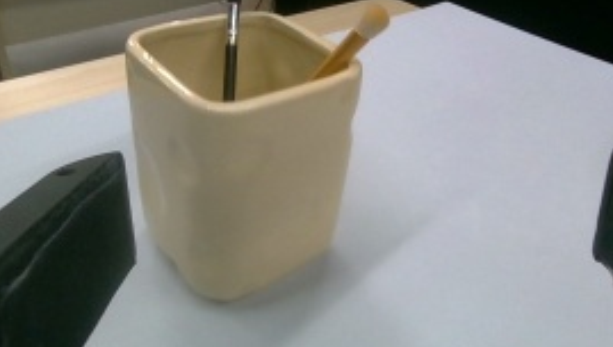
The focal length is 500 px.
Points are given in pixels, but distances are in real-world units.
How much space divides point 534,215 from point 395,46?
9.96 inches

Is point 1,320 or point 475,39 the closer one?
point 1,320

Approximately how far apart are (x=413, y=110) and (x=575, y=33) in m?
0.81

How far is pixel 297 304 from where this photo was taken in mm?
243

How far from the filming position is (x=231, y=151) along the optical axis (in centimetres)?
17.9

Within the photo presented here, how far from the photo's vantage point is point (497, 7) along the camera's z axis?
3.699 feet

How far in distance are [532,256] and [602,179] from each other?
0.12 metres

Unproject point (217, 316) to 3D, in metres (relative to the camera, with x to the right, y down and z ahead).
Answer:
(-0.041, 0.065, 0.234)

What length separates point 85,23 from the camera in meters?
1.41

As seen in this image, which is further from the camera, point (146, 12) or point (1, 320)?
point (146, 12)

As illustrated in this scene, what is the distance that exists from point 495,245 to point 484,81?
223mm

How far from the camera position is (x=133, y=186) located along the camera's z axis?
300 mm

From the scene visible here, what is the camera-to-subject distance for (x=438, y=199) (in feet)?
1.03

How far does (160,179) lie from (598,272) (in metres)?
0.24

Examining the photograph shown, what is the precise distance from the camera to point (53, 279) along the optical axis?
6.9 centimetres

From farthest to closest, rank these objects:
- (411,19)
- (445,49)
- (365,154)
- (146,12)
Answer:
(146,12) > (411,19) > (445,49) > (365,154)

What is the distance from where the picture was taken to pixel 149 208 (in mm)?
246

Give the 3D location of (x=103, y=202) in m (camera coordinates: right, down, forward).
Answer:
(-0.033, 0.005, 0.083)

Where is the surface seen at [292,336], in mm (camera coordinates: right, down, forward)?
(-6, 73, 229)

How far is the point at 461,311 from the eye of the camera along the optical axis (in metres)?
0.25

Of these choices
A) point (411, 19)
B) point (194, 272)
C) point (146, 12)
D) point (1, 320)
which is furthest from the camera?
point (146, 12)

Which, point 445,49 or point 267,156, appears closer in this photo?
point 267,156

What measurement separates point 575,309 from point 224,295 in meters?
0.18
